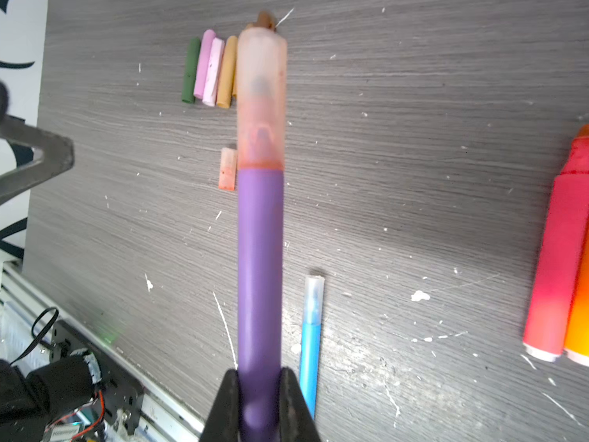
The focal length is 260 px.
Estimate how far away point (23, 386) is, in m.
0.285
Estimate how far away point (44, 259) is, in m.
0.455
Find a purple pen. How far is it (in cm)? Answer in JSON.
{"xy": [260, 56], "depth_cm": 7.6}
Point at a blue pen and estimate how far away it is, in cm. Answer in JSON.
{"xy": [315, 282], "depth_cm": 21.4}
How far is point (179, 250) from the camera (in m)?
0.300
